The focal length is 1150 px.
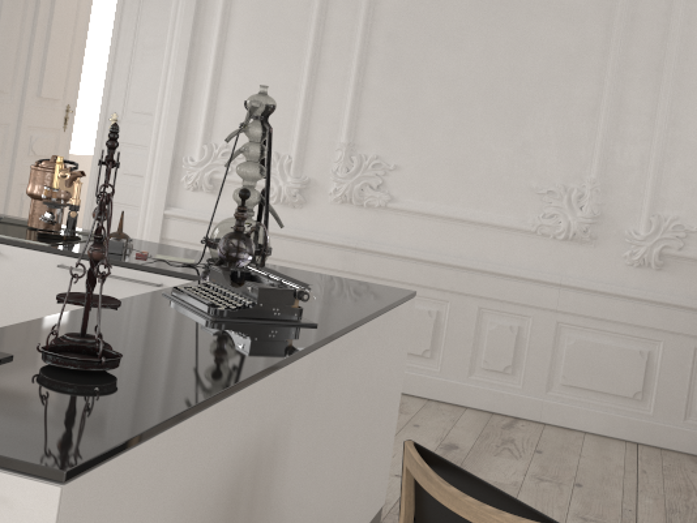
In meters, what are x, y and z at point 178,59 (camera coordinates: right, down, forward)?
(-1.02, -1.21, 6.82)

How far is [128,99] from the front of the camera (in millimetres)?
7583

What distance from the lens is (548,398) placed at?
647cm

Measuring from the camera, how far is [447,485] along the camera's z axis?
2404 mm

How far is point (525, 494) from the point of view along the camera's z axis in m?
5.10

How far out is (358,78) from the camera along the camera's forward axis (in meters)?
6.59

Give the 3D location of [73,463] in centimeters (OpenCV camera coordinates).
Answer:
(-40, 29, 173)

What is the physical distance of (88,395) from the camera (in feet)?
6.94

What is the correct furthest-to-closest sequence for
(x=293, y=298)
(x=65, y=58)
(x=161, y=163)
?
(x=65, y=58)
(x=161, y=163)
(x=293, y=298)

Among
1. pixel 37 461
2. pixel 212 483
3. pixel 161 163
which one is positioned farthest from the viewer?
pixel 161 163

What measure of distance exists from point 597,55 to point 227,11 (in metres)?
2.18

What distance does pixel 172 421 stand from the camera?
2.07 meters

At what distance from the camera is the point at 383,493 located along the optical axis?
14.0 ft

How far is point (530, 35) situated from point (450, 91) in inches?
21.4

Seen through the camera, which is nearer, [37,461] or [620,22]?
[37,461]

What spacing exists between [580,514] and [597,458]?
1010 millimetres

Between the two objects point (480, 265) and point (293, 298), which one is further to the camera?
point (480, 265)

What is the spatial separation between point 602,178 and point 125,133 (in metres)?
3.16

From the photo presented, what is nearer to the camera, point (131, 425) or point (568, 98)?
point (131, 425)

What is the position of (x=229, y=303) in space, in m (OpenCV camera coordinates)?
(-0.33, 0.11, 3.25)

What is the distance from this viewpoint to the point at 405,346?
422cm

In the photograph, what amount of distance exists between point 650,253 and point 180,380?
4375mm

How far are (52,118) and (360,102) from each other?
104 inches
